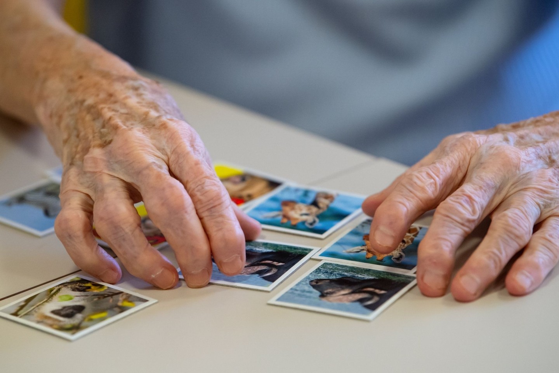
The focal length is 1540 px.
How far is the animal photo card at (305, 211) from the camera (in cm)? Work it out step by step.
Endpoints: (247, 213), (363, 197)
Physical span ≈ 7.3 cm
Span in the image = sqrt((363 - 247)^2 + (213 - 197)^2) = 117 px
Depth = focal length * physical span / span in the image = 1540 * 7.3 / 117 = 96.1 cm
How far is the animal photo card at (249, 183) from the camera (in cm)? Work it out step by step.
Endpoints: (214, 164), (282, 184)
Physical span ≈ 4.7 cm
Span in the image = sqrt((282 - 214)^2 + (184 - 164)^2) = 71 px
Depth = focal length * physical span / span in the image = 1540 * 4.7 / 71 = 101.9 cm
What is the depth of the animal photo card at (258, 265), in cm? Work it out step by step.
Endpoints: (210, 282), (318, 248)
Physical span ≈ 6.5 cm
Span in the image = sqrt((318 - 210)^2 + (282 - 248)^2) = 113 px
Depth = focal length * physical span / span in the image = 1540 * 6.5 / 113 = 88.6 cm
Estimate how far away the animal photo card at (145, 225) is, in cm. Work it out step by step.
Endpoints: (96, 239), (166, 239)
Physical span ≈ 4.2 cm
Span in the image = 166 - 96 = 70 px
Depth = focal length * physical span / span in the image = 1540 * 4.2 / 70 = 92.4 cm
